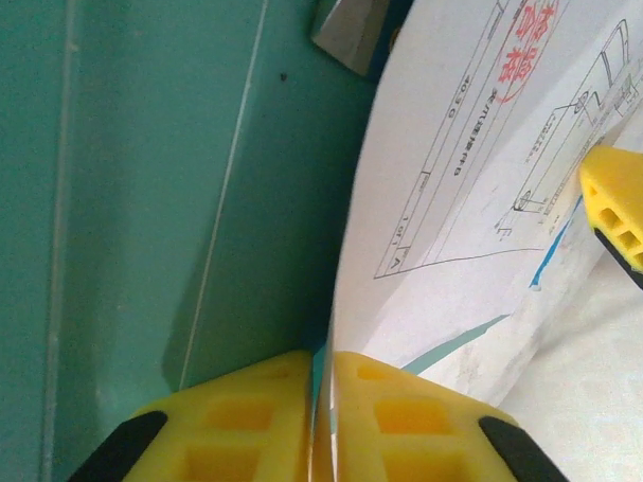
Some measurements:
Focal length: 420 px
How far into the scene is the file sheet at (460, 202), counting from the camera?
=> 11.1 centimeters.
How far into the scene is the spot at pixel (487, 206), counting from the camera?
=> 12.9 centimeters.
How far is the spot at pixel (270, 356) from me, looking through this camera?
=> 8.7 centimeters.
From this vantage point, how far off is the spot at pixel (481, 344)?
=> 24.4 centimeters.
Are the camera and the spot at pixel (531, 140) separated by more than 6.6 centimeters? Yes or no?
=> Yes.
